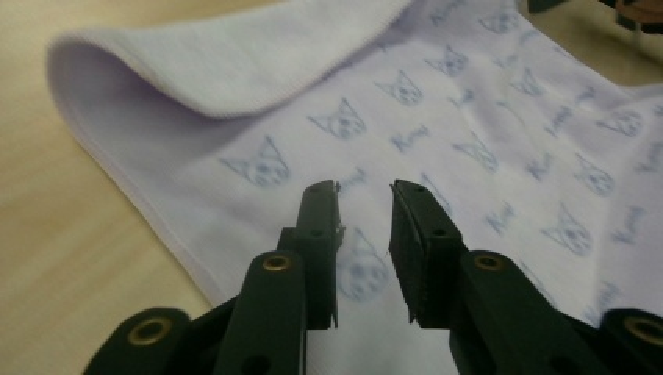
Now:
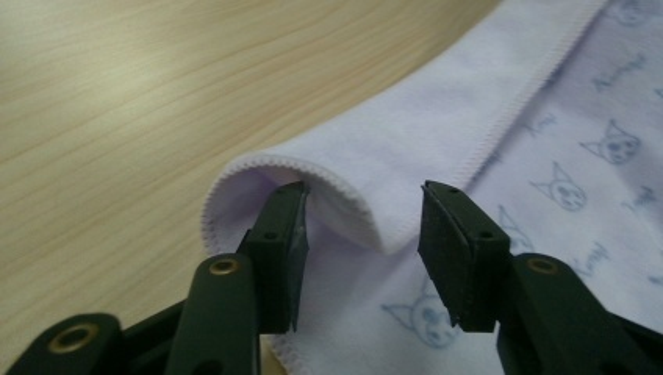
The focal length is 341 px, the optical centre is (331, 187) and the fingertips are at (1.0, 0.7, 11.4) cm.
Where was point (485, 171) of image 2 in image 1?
[335, 73]
